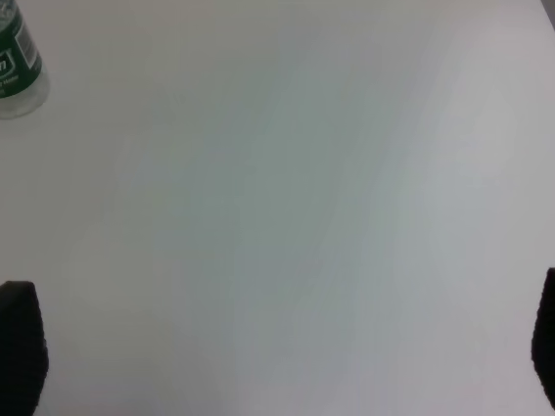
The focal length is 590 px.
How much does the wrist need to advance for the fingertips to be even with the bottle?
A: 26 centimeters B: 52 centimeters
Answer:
A
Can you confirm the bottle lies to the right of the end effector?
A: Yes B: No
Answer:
B
